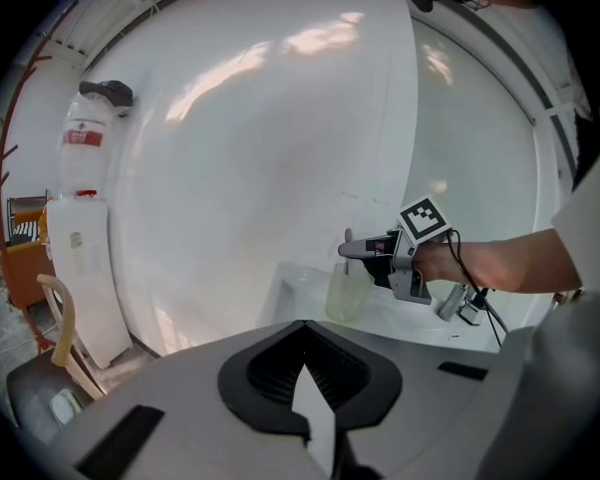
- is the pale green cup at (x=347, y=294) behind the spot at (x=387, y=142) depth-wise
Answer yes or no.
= No.
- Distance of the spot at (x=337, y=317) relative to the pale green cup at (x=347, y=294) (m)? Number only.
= 0.050
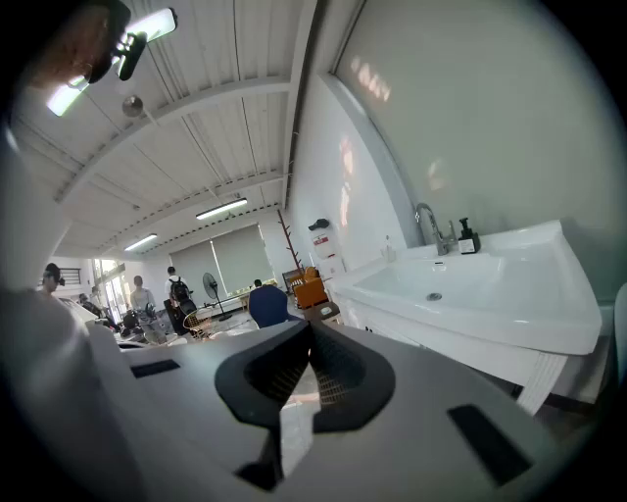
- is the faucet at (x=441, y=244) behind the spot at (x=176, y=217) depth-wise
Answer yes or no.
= No.
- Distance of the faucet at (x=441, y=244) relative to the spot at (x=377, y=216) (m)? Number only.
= 0.522
